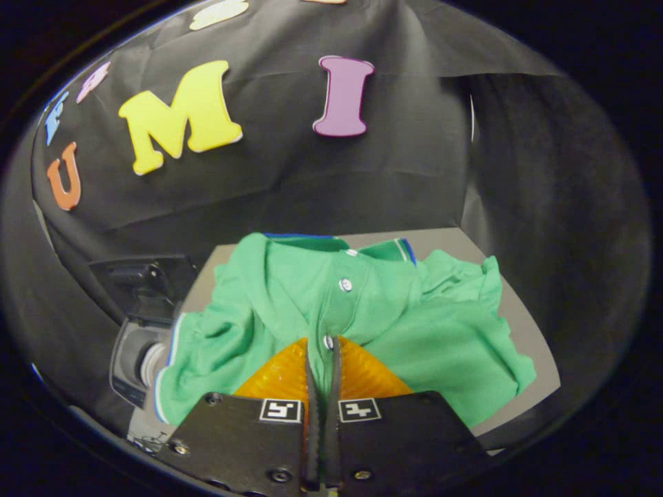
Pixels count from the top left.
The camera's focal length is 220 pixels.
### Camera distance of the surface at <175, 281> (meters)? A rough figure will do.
Roughly 0.33 meters.

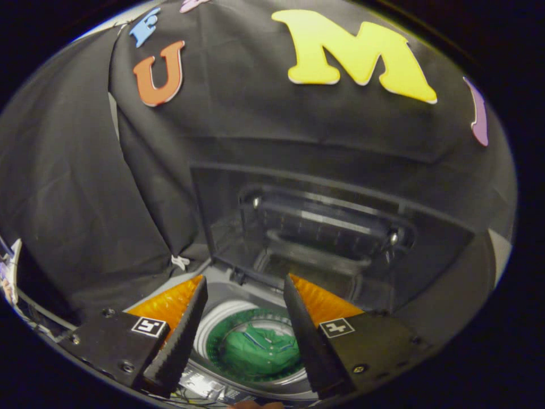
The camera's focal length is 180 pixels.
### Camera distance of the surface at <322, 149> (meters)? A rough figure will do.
Roughly 0.44 meters.

